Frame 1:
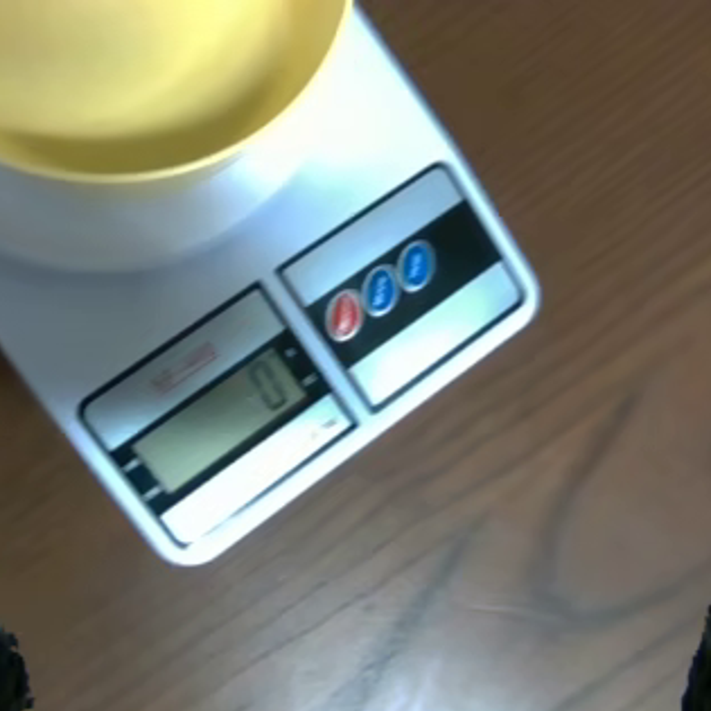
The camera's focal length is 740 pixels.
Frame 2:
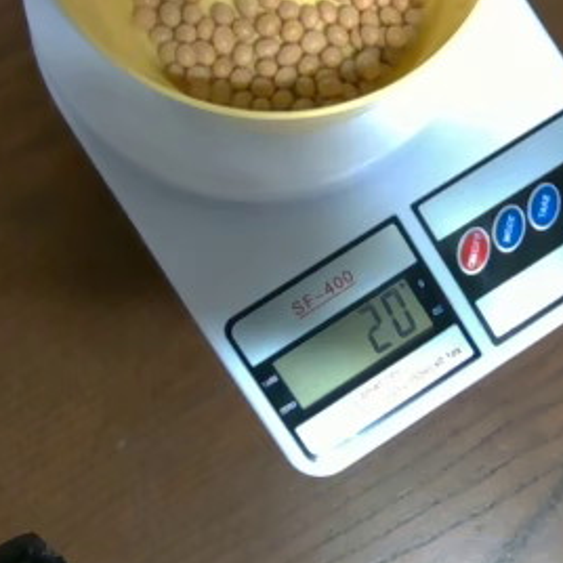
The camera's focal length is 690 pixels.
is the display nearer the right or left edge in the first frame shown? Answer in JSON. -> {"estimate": "left"}
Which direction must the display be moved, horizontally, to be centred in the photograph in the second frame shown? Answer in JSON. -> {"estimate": "left"}
